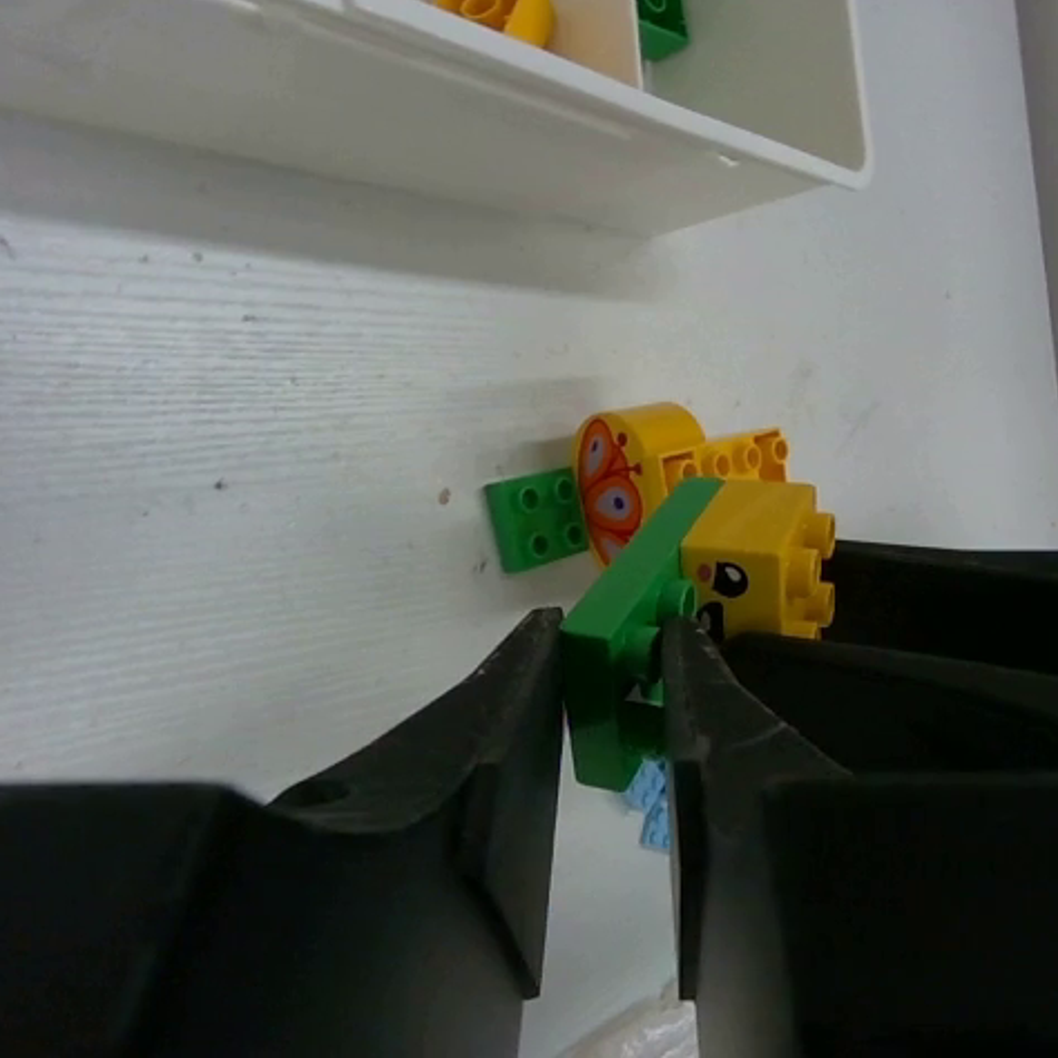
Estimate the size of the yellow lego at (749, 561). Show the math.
Actual span ≈ 2.8 cm
Edge pixels: (681, 561), (822, 561)
Apparent span = 822 - 681 = 141 px
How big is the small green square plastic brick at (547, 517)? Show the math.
Actual span ≈ 3.2 cm
Edge pixels: (495, 530), (582, 510)
Apparent span = sqrt((582 - 495)^2 + (530 - 510)^2) = 89 px
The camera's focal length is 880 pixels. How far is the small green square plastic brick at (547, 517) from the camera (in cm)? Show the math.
Depth = focal length * actual span / apparent span = 880 * 3.2 / 89 = 31.6 cm
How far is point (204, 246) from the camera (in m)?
0.237
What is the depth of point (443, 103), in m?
0.216
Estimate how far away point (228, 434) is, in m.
0.239
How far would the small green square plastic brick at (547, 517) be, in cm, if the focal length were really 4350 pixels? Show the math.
Depth = focal length * actual span / apparent span = 4350 * 3.2 / 89 = 156.4 cm
